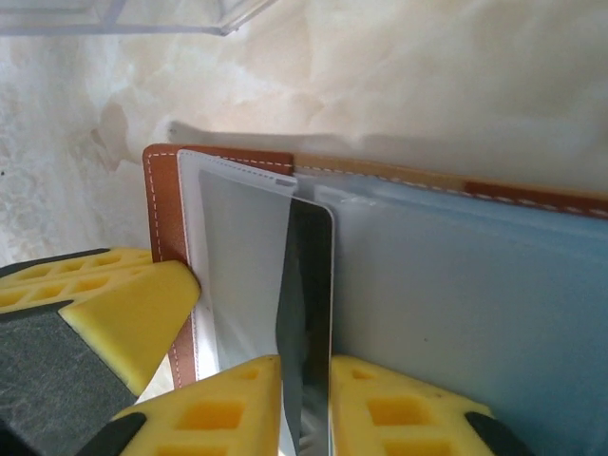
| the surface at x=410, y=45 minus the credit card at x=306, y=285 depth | -2.6cm |
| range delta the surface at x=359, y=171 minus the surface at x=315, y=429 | -2.3cm |
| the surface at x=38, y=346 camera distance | 9.8cm |
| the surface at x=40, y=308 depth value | 10.2cm |
